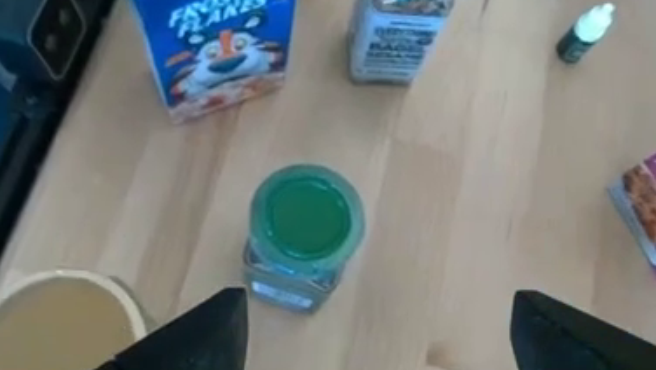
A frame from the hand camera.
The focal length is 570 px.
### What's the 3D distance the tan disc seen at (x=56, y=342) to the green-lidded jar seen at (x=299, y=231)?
roughly 9 centimeters

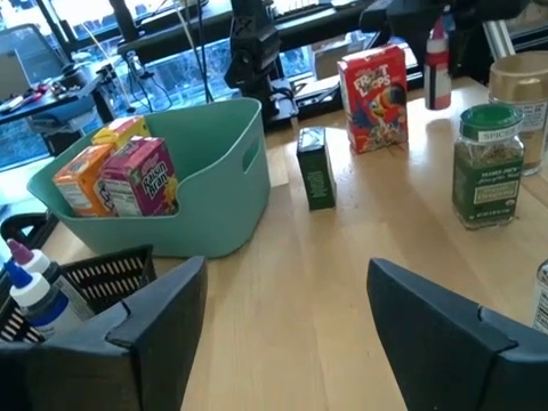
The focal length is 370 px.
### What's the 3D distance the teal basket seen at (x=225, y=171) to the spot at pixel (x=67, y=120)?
roughly 282 centimeters

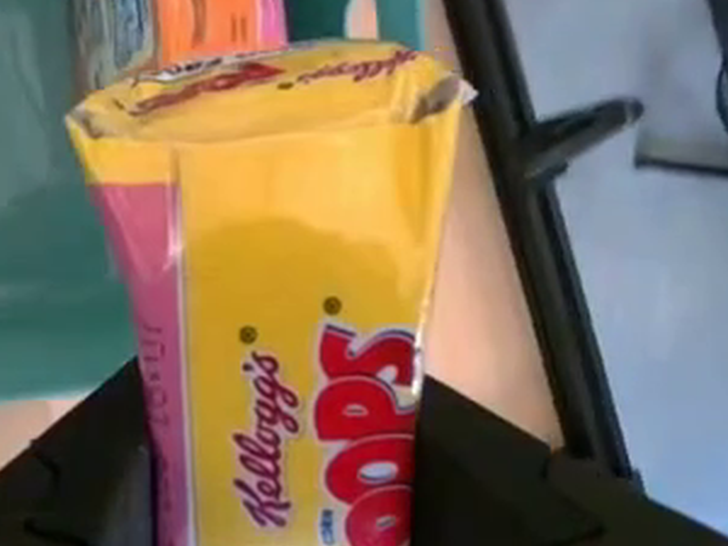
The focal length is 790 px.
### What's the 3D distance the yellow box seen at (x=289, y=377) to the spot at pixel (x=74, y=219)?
roughly 26 centimeters

